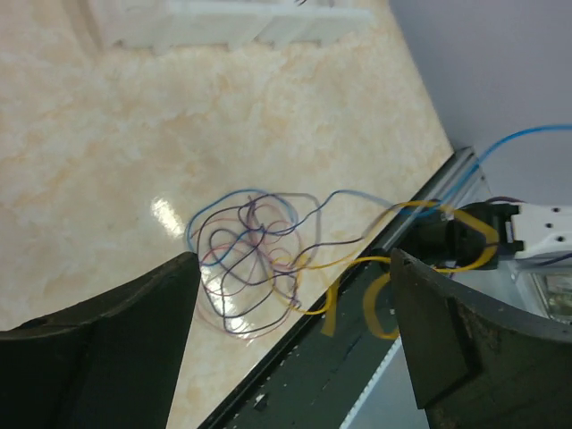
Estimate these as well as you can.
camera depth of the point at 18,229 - 26.2 centimeters.
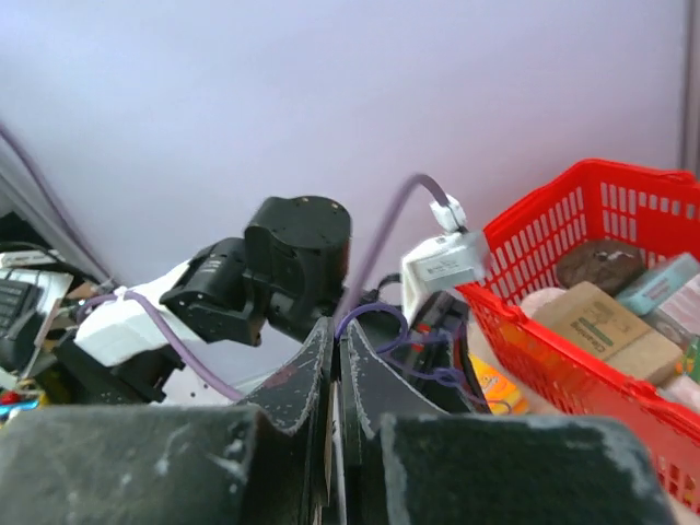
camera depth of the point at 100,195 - 67.2 centimeters.
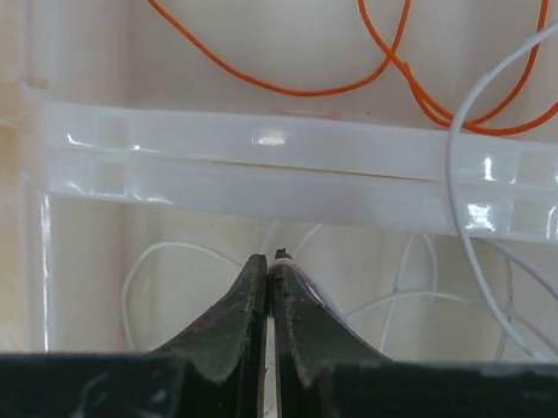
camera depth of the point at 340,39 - 16.6 centimeters.
